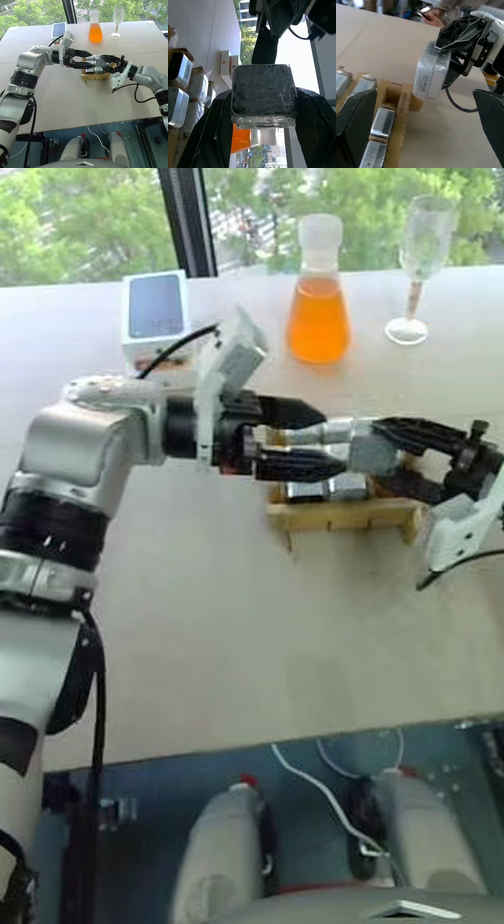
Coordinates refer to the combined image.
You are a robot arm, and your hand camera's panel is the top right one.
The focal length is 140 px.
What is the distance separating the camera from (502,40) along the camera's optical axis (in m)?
0.159

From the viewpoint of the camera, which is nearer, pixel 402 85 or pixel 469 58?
pixel 469 58

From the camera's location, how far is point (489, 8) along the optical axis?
0.203 m

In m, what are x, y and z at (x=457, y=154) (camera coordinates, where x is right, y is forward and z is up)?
(0.060, 0.223, -0.113)

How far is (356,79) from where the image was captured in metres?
0.237

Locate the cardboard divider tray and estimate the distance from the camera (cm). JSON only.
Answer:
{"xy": [402, 105], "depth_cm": 22.3}

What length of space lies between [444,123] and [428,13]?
2.549 ft

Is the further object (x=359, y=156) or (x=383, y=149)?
(x=383, y=149)

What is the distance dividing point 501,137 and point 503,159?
0.034ft

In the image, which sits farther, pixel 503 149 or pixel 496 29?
pixel 496 29

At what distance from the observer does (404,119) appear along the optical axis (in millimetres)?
206

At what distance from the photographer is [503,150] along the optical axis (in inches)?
2.76

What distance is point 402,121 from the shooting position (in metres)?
0.203

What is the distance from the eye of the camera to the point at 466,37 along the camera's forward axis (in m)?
0.132

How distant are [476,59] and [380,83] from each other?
0.159 metres

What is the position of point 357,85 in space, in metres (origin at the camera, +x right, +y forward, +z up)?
(-0.099, 0.216, -0.002)

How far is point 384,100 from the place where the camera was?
0.764 ft

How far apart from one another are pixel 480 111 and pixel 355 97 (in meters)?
0.080
